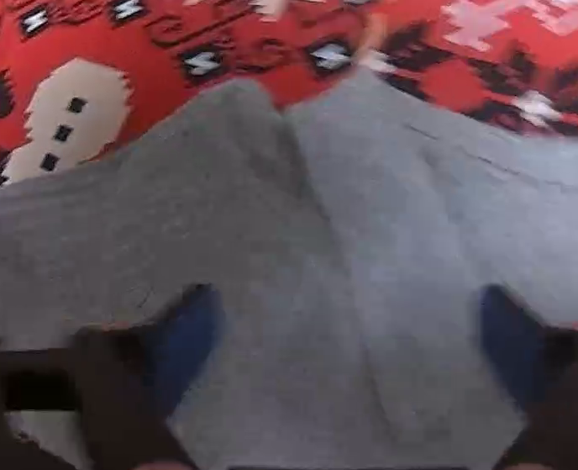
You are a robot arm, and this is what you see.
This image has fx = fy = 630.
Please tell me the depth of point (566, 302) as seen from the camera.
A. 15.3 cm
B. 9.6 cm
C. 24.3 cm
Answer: C
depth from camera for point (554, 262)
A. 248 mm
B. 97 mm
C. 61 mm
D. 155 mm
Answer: A
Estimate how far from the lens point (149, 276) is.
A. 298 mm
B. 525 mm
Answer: A
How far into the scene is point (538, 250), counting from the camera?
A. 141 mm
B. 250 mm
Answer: B
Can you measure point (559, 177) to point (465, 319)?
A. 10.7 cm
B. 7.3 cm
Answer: B
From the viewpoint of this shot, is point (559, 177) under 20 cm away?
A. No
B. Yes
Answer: A
